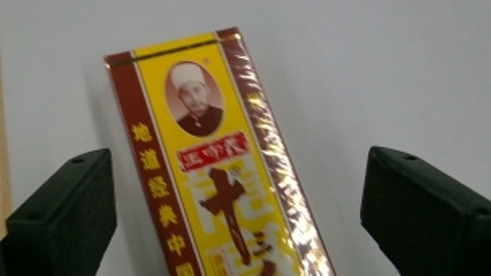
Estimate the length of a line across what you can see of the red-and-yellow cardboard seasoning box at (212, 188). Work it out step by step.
Actual size ~ 5.8 cm
Edge pixels: (149, 211), (290, 161)
Size in the image = sqrt((290 - 149)**2 + (211 - 161)**2) = 150 px
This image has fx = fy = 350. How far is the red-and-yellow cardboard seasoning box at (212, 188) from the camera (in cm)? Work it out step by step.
Depth = focal length * actual size / size in the image = 350 * 5.8 / 150 = 13.5 cm
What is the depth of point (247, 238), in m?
0.132
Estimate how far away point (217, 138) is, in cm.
13.8
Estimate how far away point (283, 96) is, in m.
0.177
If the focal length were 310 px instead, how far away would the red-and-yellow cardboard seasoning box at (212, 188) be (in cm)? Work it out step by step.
Depth = focal length * actual size / size in the image = 310 * 5.8 / 150 = 12.0 cm
